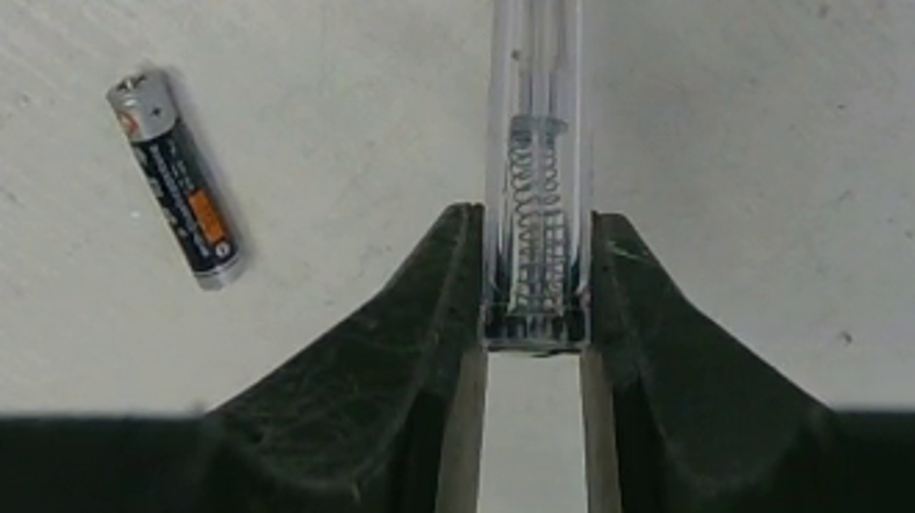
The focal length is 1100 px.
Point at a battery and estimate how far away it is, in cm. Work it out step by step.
Pixel: (145, 101)
Edges: (130, 76), (228, 281)
Span in the image = sqrt((228 - 130)^2 + (281 - 76)^2) = 227 px
True span: about 4.3 cm
Distance from the camera = focal length * true span / span in the image = 1100 * 4.3 / 227 = 20.8 cm
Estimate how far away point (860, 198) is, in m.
0.21
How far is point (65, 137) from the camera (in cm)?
20.4
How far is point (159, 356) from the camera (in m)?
0.22
